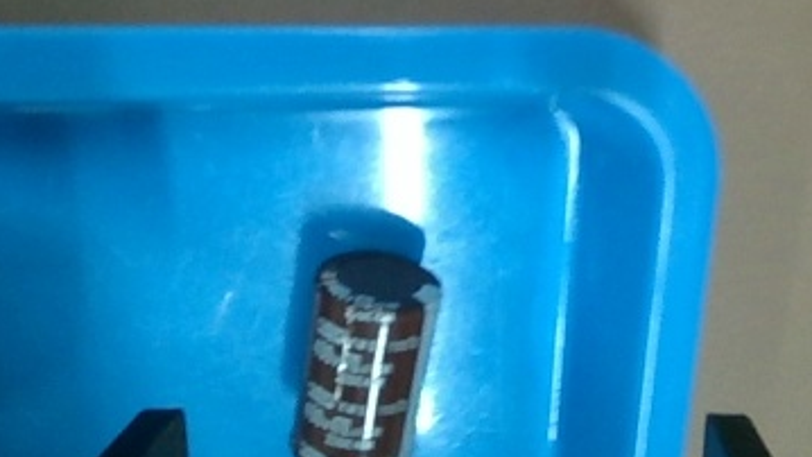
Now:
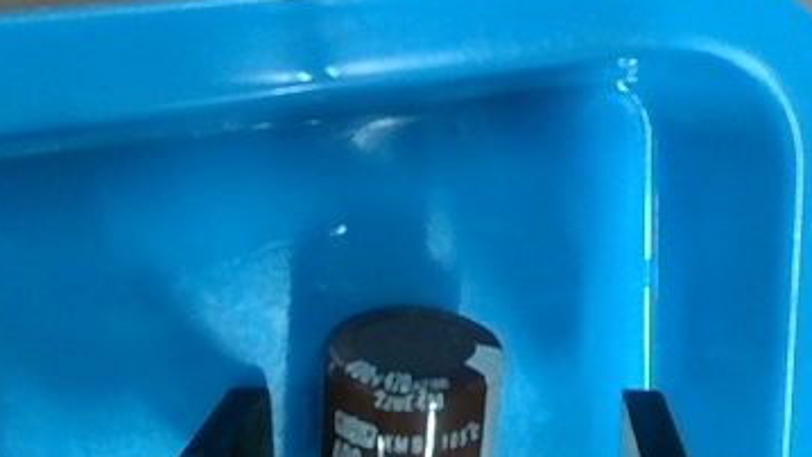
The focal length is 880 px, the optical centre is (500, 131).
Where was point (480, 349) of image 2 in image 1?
[425, 287]
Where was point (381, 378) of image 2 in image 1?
[352, 298]
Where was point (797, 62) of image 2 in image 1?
[674, 114]
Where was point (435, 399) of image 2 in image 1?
[388, 315]
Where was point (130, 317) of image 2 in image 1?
[184, 231]
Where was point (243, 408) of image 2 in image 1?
on the gripper
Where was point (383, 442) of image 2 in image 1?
[349, 341]
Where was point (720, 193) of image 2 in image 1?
[621, 199]
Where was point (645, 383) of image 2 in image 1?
[559, 335]
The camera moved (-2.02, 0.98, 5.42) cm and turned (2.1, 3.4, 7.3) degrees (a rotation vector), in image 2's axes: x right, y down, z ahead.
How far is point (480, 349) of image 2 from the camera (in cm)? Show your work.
Same point in image 1: (425, 287)
Lens distortion: small
Without the rotation = (425, 287) rotated by (-2.1, -3.4, -7.3) degrees = (394, 333)
Parallax in x = 394 - 480 = -86 px
Pixels from centre = 394 - 500 = -106 px
Depth = (focal length * move right - pixels from centre * move ahead) / parallax = (880 * (-2.02) - (-106) * 5.42) / (-86) = (-1777.6 - (-574.52)) / (-86) = -1203.08 / (-86) = 14.0 cm
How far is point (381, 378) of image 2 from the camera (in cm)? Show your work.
Same point in image 1: (352, 298)
Lens distortion: small
Without the rotation = (352, 298) rotated by (-2.1, -3.4, -7.3) degrees = (321, 355)
Parallax in x = 321 - 381 = -60 px
Pixels from centre = 321 - 500 = -179 px
Depth = (focal length * move right - pixels from centre * move ahead) / parallax = (880 * (-2.02) - (-179) * 5.42) / (-60) = (-1777.6 - (-970.18)) / (-60) = -807.42 / (-60) = 13.5 cm
